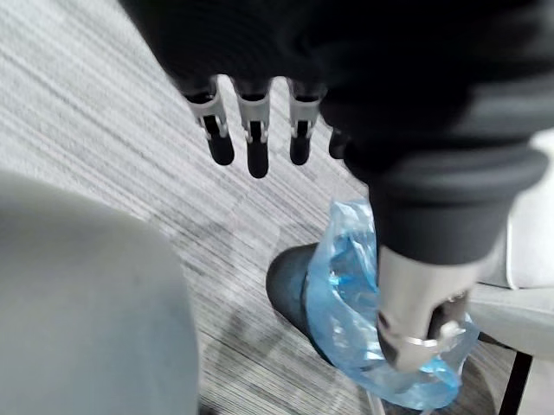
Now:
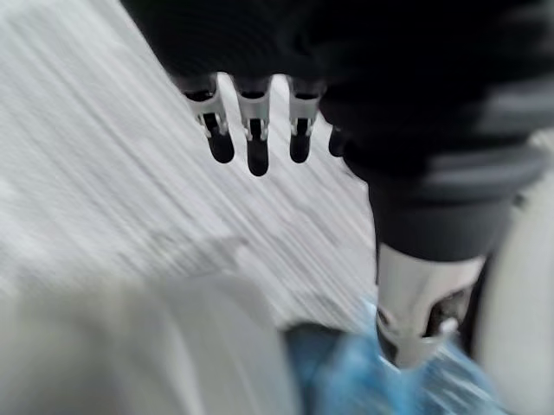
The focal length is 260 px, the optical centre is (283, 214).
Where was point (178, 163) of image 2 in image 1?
[139, 119]
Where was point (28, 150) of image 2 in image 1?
out of view
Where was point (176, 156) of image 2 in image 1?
[135, 112]
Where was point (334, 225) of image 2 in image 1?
hidden
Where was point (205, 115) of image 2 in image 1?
on the gripper
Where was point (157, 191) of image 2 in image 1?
[127, 150]
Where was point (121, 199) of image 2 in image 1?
[94, 163]
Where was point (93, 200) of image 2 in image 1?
[67, 168]
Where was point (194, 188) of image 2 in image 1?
[161, 141]
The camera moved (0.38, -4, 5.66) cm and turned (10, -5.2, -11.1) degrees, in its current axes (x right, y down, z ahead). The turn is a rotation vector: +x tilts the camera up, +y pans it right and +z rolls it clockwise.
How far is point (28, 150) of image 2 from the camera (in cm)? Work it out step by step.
Match in image 1: out of view, so can't triangulate
Depth ≈ 43.5 cm
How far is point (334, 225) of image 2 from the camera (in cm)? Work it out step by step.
Match in image 1: hidden, so can't triangulate
Depth ≈ 63.3 cm
